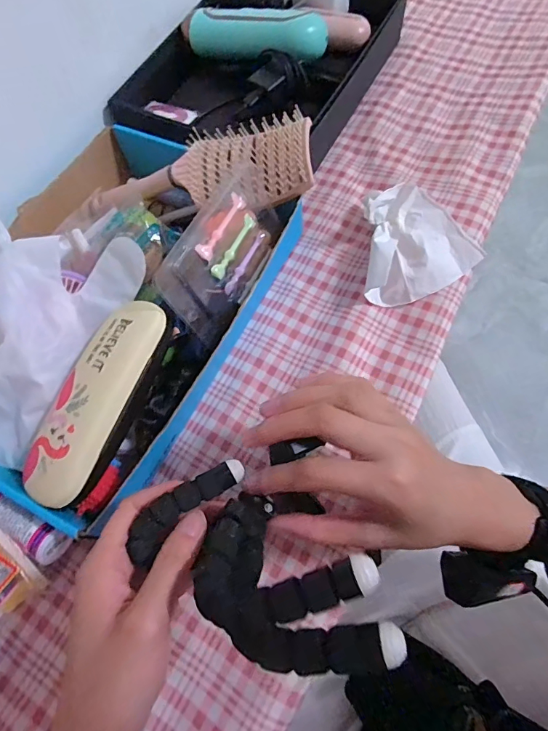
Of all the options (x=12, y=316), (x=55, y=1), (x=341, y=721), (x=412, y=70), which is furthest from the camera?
(x=412, y=70)

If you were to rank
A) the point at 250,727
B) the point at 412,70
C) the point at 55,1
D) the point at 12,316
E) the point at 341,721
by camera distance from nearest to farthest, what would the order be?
1. the point at 250,727
2. the point at 12,316
3. the point at 55,1
4. the point at 341,721
5. the point at 412,70

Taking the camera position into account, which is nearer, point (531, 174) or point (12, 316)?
point (12, 316)

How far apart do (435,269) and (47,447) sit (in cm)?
33.3

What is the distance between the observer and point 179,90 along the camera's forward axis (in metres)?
0.480

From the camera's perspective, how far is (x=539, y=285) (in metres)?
1.208

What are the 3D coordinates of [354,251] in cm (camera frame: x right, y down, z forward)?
(7.8, -11.2, 40.6)

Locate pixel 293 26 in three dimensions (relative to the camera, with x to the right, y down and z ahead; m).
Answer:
(0.021, -0.365, 0.447)

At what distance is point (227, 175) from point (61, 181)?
175 mm

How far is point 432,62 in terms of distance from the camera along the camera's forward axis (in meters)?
0.513

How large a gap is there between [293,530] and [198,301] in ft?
0.587

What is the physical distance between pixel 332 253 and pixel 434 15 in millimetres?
417

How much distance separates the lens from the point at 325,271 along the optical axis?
1.310 feet

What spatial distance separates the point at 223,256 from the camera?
325mm

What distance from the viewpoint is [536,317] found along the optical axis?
1171mm

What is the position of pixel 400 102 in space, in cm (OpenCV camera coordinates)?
(14.7, -30.7, 48.4)

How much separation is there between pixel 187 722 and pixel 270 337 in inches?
11.15

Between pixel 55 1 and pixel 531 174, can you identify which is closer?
pixel 55 1

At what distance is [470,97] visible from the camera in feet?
1.571

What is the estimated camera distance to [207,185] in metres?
0.374

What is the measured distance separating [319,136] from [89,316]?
0.321 metres

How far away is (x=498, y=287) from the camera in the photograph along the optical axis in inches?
47.34
